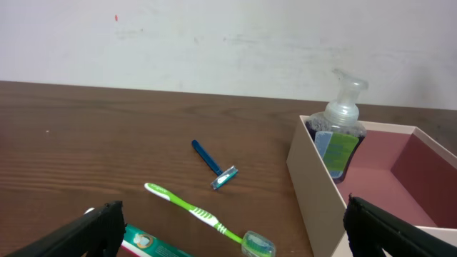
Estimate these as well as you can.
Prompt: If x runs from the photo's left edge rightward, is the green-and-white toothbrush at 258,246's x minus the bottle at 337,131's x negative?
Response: yes

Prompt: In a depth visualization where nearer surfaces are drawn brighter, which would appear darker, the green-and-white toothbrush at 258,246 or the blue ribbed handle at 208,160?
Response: the blue ribbed handle

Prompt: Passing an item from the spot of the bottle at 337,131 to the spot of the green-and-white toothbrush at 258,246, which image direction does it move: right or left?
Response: left

